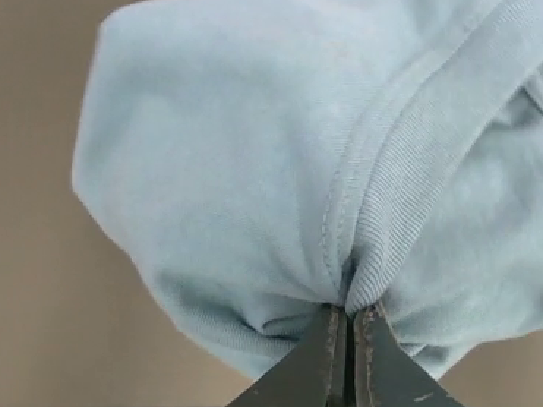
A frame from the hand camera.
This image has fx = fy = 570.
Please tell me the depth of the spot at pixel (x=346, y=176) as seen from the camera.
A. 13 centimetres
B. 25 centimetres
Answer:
A. 13 centimetres
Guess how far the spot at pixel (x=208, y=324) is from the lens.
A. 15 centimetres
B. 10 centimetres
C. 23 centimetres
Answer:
A. 15 centimetres
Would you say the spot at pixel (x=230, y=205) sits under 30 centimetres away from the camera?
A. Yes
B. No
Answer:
A. Yes
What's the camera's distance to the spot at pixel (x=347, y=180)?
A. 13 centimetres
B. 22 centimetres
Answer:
A. 13 centimetres
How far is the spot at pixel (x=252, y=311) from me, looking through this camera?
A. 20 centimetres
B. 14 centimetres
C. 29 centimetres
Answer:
B. 14 centimetres
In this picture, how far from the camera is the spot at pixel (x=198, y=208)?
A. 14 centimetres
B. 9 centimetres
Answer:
A. 14 centimetres
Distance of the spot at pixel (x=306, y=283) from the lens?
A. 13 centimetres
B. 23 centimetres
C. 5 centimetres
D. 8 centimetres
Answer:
A. 13 centimetres
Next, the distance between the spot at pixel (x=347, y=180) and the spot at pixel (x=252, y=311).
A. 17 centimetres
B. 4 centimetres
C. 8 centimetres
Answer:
B. 4 centimetres
